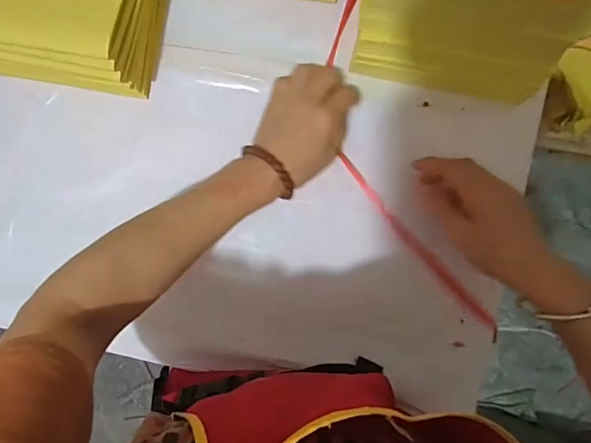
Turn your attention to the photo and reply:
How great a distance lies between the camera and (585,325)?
0.361 metres

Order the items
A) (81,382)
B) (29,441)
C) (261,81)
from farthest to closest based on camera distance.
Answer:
1. (261,81)
2. (81,382)
3. (29,441)

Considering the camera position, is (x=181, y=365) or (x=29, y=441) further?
(x=181, y=365)

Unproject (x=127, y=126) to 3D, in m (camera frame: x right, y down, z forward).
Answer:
(-0.186, -0.104, 0.488)

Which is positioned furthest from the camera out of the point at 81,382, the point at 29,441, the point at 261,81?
the point at 261,81

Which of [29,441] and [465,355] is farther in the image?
[465,355]

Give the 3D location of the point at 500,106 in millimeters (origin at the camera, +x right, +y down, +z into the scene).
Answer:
(181, -104, 457)

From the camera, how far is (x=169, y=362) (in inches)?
18.31

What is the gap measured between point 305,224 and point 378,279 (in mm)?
90

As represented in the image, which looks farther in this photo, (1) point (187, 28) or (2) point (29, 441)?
(1) point (187, 28)

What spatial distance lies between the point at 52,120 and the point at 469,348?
0.486m

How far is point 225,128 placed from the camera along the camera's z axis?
48.0 centimetres

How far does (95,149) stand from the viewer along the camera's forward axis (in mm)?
490

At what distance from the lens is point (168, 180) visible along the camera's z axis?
1.655ft

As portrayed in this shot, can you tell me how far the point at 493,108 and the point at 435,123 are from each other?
0.163 ft

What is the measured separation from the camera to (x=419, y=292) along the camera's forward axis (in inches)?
18.68

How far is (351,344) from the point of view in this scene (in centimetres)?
48.7

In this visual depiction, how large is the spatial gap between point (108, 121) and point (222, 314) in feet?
0.792

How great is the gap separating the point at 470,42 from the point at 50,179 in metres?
0.428

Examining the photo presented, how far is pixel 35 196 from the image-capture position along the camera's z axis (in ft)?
1.604

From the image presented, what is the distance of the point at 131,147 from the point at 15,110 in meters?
0.132

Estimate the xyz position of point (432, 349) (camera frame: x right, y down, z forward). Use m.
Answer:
(0.128, 0.125, 0.477)

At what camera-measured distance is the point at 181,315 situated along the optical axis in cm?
46.7
